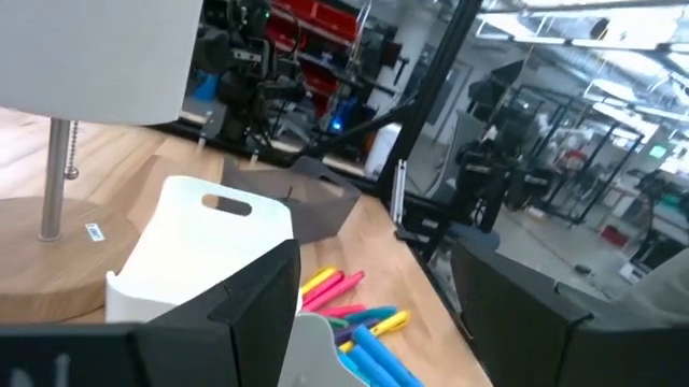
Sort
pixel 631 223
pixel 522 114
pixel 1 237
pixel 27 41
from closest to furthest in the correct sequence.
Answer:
pixel 27 41 → pixel 1 237 → pixel 631 223 → pixel 522 114

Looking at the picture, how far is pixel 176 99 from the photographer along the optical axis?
258 millimetres

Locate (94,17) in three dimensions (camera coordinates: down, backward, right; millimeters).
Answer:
(-99, -190, -140)

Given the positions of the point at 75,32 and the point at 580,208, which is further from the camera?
the point at 580,208

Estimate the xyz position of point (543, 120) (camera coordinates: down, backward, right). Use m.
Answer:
(-0.834, -3.799, 2.149)

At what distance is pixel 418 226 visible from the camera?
905mm

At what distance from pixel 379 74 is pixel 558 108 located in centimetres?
197.9

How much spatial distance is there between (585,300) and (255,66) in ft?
1.878

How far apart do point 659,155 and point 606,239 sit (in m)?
0.913

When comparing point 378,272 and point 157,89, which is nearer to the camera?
point 157,89

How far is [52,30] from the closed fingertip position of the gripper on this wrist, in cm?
21.2

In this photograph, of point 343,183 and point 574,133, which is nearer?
point 343,183

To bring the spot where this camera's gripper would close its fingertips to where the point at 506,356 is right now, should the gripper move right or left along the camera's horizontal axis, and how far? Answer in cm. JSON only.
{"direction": "right", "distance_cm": 2.6}

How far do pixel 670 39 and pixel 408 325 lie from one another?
431.6 centimetres

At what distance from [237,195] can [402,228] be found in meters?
0.416

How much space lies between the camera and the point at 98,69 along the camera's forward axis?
0.663 feet

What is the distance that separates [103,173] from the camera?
0.479 meters

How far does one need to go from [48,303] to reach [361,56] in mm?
4145

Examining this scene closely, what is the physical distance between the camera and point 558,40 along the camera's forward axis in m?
3.675

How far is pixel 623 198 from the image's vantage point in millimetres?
3395

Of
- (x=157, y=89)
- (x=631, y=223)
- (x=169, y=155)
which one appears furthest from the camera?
(x=631, y=223)

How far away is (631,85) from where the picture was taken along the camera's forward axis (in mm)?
3366

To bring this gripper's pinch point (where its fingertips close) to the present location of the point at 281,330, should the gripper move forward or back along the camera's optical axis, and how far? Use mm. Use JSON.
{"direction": "back", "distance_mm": 24}

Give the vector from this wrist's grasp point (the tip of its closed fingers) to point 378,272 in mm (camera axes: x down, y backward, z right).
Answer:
(98, -428, 38)

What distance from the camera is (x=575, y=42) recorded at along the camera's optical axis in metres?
3.590

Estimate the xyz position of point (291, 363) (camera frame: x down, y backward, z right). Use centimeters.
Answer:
(13.5, -27.9, -4.5)

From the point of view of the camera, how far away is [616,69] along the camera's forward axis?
3.424 meters
